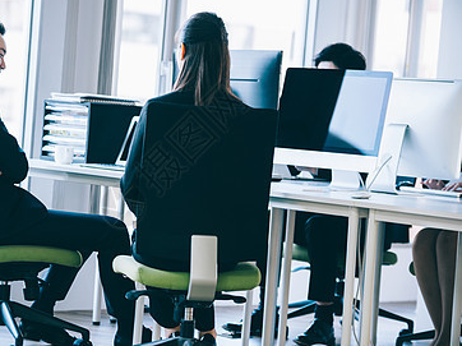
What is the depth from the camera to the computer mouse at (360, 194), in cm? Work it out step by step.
Edge pixels: (350, 197), (370, 196)
Physical span parallel to the image plane ≈ 6.9 cm
Span in the image = √((370 - 350)² + (197 - 196)²) = 20 px
Focal length ≈ 1320 px
Depth = focal length × physical span / span in the image = 1320 × 6.9 / 20 = 455.4 cm
